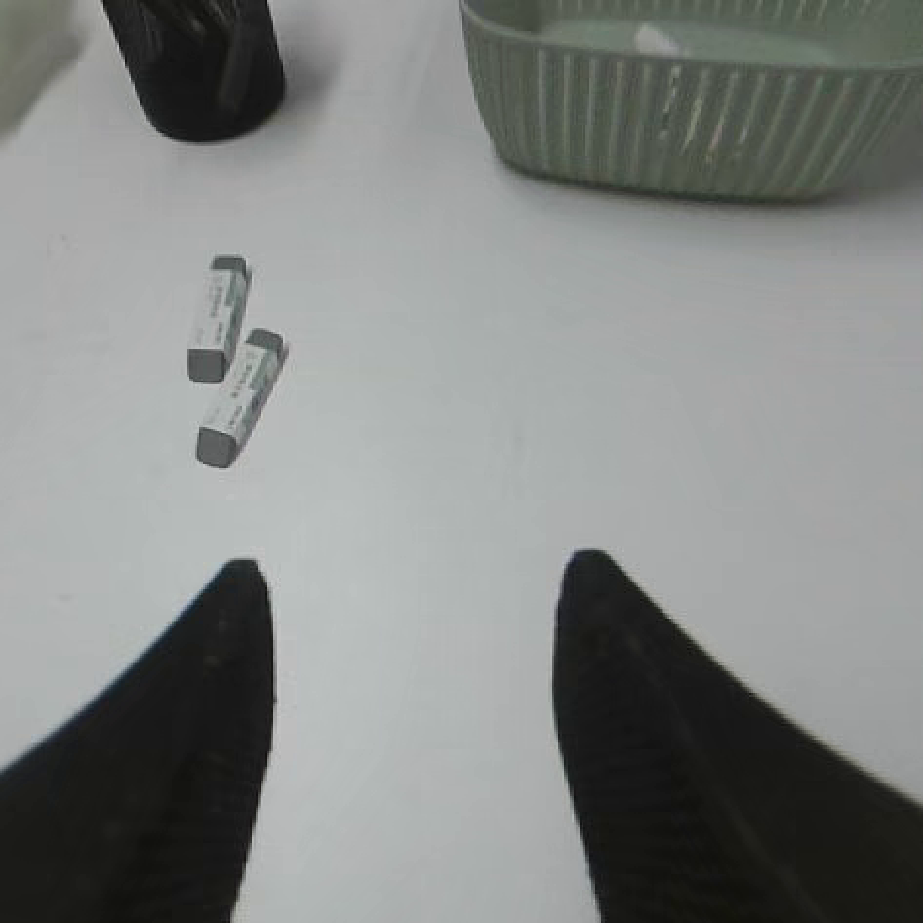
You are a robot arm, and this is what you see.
**Laying a cloth over one half of the frame, right or left, which half leaves the part of the pale green woven basket at (719, 98) covered?**
right

**Which side, right or left, should the arm veer to avoid clipping the pale green woven basket at (719, 98)?**
left

